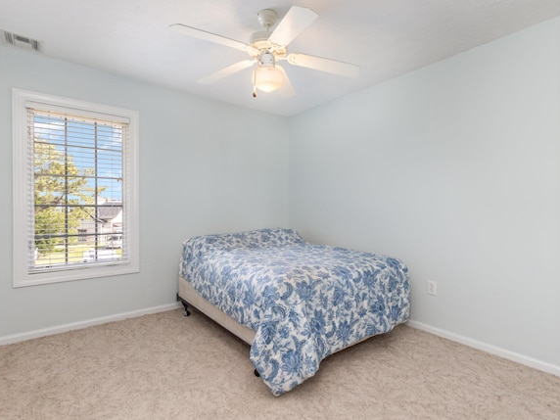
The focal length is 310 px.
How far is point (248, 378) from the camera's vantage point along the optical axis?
6.84 ft

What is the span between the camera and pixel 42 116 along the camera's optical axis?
2.76 meters

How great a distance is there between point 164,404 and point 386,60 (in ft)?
9.88

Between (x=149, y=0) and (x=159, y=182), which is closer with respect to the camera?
(x=149, y=0)

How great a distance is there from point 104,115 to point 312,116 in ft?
7.65

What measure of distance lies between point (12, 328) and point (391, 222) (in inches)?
136

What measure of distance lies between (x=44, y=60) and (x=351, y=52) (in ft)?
8.55

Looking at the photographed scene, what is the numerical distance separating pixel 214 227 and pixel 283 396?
222cm

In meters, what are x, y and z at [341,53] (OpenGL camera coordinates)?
(0.50, 1.28, -2.53)

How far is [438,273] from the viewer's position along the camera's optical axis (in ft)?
8.90

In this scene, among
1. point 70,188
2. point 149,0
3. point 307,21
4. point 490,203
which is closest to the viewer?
point 307,21

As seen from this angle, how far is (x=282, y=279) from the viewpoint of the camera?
79.1 inches

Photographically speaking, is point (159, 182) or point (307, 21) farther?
point (159, 182)

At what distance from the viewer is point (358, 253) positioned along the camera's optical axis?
2.91 metres

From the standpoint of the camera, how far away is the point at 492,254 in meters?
2.36

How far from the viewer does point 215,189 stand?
3.74 meters

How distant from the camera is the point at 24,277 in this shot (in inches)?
104

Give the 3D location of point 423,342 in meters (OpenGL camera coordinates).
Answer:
(1.20, -1.11, -2.57)

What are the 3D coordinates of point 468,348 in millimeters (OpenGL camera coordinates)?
(1513, -1106, -2449)

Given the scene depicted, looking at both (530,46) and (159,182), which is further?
(159,182)

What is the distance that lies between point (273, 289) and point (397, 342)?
134 cm

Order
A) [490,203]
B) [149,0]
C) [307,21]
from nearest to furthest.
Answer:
[307,21] < [149,0] < [490,203]

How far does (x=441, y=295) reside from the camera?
2694mm
